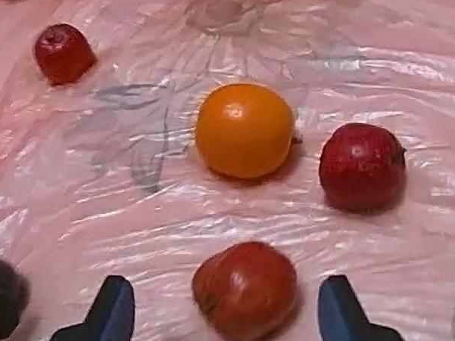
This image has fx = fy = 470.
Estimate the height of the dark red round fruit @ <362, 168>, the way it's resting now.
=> 2.0 cm
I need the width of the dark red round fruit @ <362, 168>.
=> 3.2 cm
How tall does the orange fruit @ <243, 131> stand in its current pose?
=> 2.4 cm
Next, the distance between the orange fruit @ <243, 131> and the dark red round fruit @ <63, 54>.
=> 12.9 cm
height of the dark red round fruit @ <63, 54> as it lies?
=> 2.5 cm
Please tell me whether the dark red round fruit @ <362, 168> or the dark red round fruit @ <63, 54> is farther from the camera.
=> the dark red round fruit @ <63, 54>
